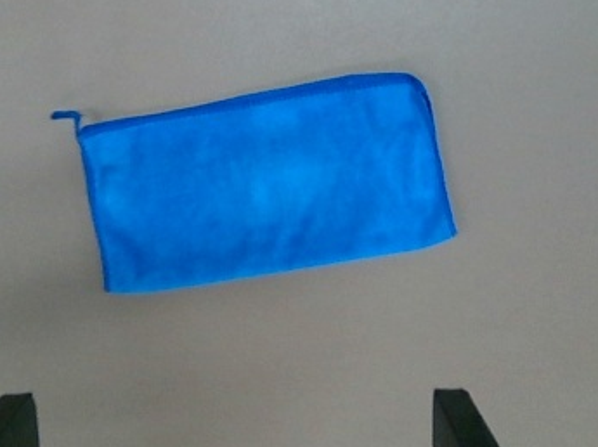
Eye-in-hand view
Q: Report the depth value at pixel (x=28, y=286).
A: approx. 57.4 cm
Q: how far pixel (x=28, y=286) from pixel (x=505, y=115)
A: approx. 42.4 cm
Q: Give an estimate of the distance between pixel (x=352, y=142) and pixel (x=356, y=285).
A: approx. 12.2 cm
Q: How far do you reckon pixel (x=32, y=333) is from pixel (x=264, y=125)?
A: approx. 27.2 cm
